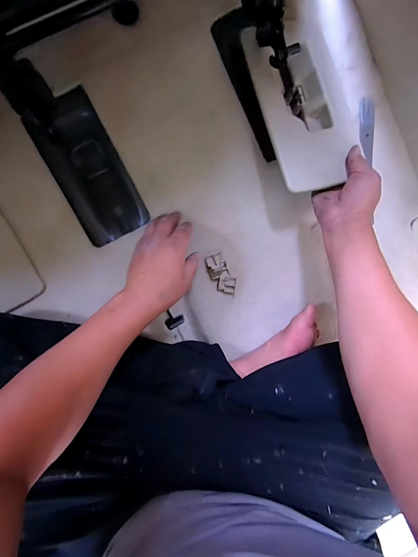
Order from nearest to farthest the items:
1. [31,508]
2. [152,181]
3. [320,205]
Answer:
[31,508]
[320,205]
[152,181]

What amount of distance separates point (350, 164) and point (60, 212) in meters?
0.450

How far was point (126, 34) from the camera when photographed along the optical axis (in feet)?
1.461

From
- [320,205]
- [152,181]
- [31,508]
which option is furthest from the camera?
[152,181]

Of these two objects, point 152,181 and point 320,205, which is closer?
point 320,205

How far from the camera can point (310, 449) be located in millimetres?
370

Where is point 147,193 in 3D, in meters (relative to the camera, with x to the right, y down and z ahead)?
(-0.100, -0.139, 0.479)

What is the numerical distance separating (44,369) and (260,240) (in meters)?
0.362

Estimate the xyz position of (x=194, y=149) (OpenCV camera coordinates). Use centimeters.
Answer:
(-2.3, -20.8, 47.3)

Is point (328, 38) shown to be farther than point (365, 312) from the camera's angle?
Yes

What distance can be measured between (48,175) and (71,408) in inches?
13.67

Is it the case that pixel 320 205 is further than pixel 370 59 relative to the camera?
No

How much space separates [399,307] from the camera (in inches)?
13.63

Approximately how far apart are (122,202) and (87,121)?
0.132m

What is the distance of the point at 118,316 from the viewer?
366 millimetres

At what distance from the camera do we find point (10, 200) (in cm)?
45.7

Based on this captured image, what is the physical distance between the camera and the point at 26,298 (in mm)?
474

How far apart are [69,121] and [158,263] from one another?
0.900 ft

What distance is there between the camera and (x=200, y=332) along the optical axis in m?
0.528

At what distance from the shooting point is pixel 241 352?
514mm

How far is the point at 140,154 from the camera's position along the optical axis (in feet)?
1.536

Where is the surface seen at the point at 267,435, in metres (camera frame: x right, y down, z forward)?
(0.079, 0.214, 0.399)

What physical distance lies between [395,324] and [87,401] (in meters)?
0.368
